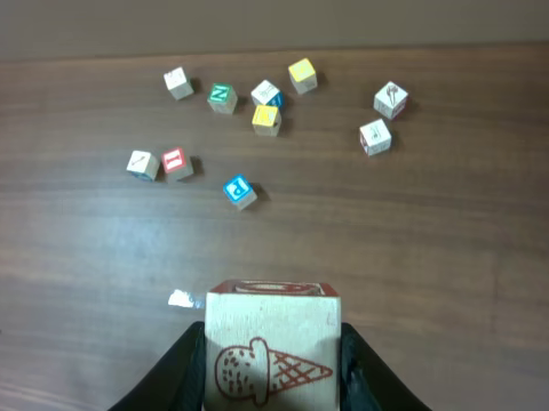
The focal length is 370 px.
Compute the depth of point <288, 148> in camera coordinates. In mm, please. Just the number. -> 512
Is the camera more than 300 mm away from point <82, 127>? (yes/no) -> Yes.
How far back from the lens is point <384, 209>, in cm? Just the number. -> 46.1
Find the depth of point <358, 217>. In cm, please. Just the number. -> 46.4
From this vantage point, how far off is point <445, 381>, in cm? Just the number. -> 39.1
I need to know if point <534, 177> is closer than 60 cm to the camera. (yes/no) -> Yes.
